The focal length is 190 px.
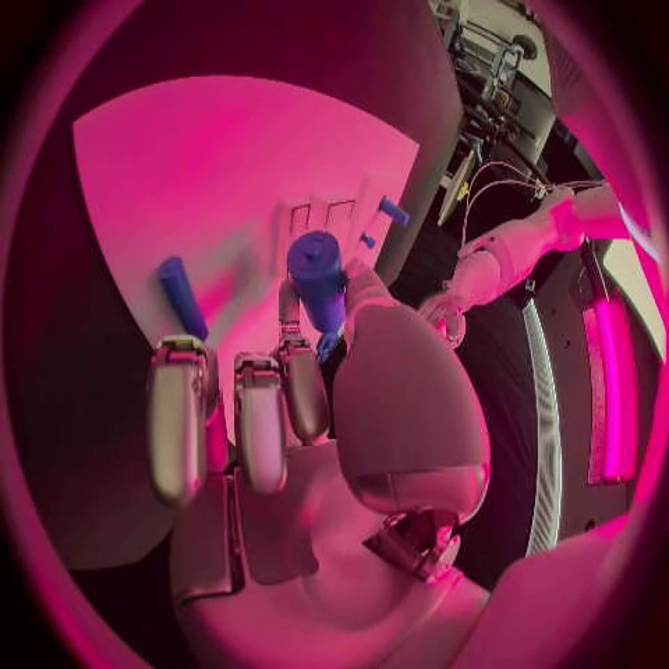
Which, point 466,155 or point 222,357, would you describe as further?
point 466,155

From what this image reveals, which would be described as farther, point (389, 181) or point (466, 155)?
point (466, 155)

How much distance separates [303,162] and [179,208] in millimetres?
89

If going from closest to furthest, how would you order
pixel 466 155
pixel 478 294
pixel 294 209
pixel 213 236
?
pixel 213 236 → pixel 294 209 → pixel 478 294 → pixel 466 155

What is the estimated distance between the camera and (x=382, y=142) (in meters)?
0.170

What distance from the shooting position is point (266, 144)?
0.291 ft

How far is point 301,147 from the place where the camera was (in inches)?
4.25

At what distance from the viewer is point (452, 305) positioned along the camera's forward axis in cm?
34.3

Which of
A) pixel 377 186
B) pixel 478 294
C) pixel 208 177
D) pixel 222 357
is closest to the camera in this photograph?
pixel 208 177

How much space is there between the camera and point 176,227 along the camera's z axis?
0.242ft

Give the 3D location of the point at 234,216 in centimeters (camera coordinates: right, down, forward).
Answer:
(-6.0, -5.9, 10.1)

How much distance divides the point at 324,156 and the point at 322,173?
0.040 feet

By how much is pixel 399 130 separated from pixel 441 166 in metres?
0.391

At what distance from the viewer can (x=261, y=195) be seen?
0.354 ft

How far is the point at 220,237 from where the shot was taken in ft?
0.331

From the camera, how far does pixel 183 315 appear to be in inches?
3.51

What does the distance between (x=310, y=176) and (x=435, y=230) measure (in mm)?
2019

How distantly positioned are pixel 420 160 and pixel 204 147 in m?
0.379

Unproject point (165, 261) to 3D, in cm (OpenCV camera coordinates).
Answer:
(-9.1, -3.2, 7.7)

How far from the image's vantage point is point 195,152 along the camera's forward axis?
6.2 cm

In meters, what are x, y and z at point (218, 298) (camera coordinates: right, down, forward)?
(-0.083, -0.020, 0.124)

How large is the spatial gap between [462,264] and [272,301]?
15.10 inches

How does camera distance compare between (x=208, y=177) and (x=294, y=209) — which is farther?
(x=294, y=209)
